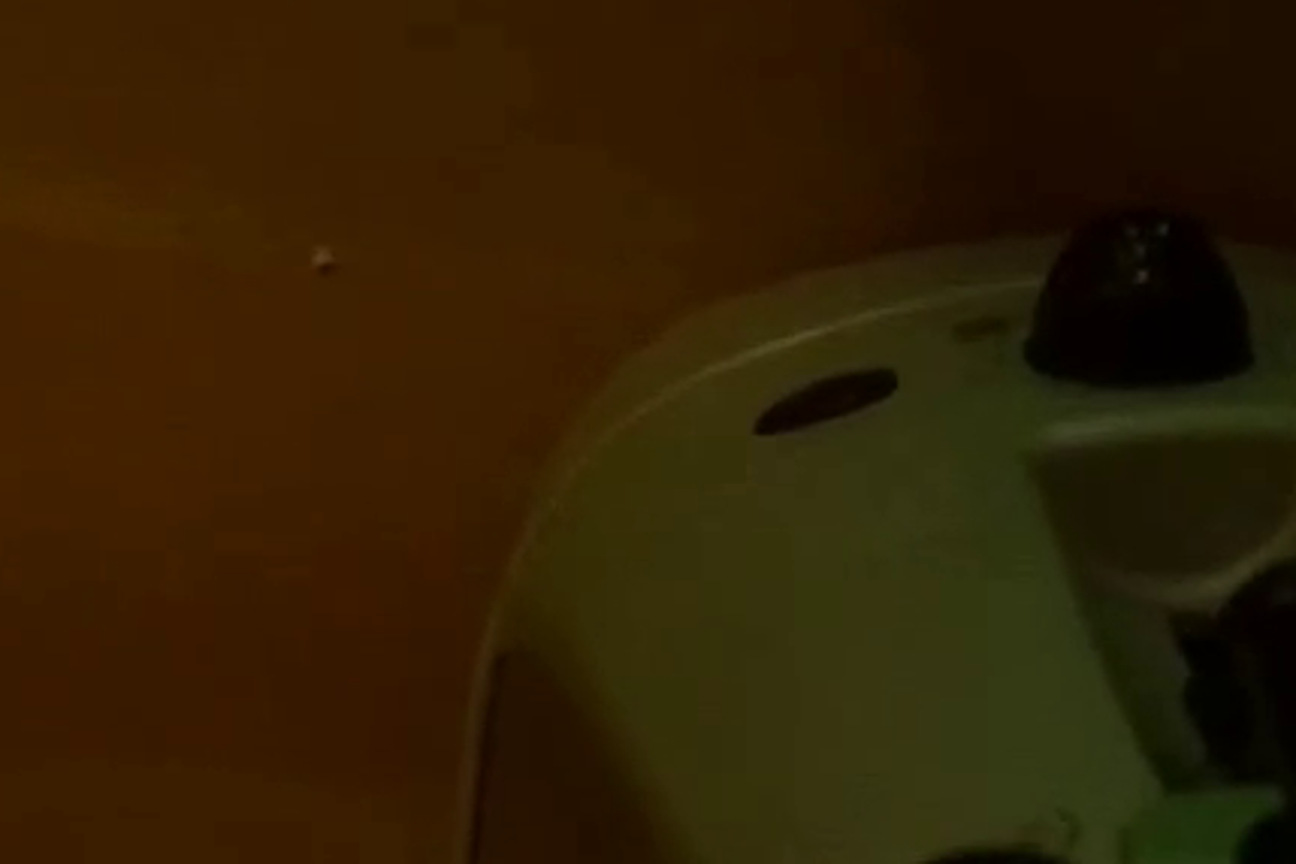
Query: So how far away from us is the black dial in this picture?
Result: I'd say 9.9in.
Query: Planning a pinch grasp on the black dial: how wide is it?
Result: Probably around 0.9in.
